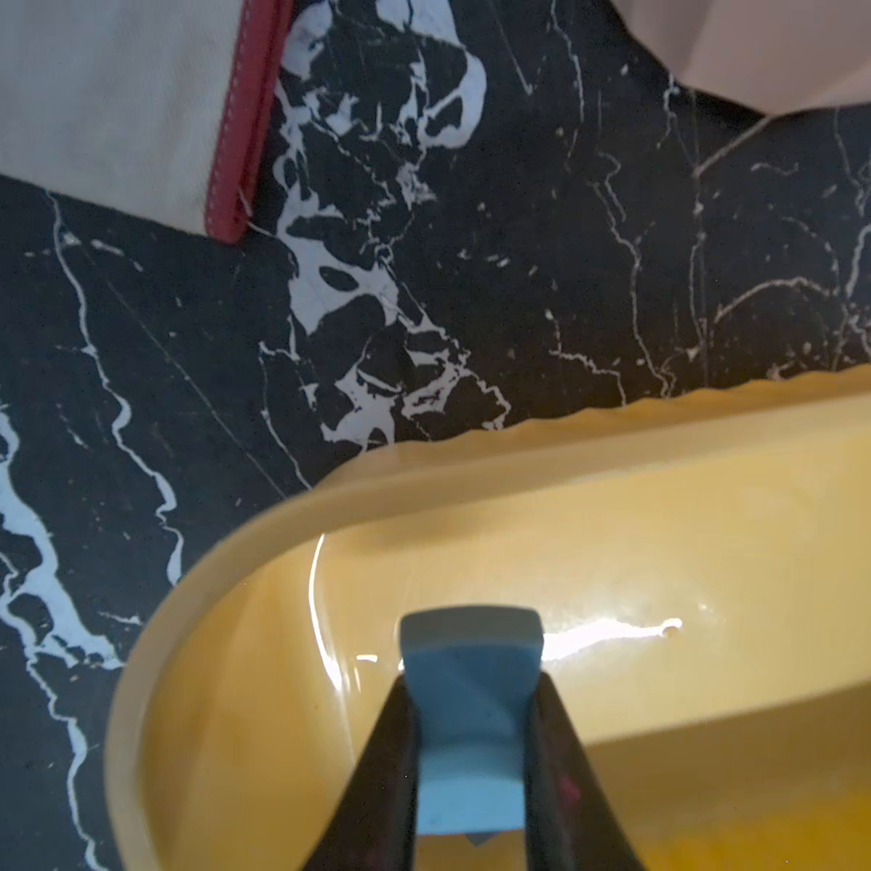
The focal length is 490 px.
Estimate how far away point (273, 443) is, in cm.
13.0
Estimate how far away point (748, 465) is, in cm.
13.9
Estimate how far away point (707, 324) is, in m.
0.134
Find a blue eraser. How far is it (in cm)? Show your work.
Position in the image: (471, 651)
Edge pixels: (470, 606), (479, 832)
Span in the image = √((479 − 470)² + (832 − 606)²) = 226 px
Physical span ≈ 4.2 cm
Depth = focal length × physical span ÷ span in the image = 490 × 4.2 ÷ 226 = 9.1 cm
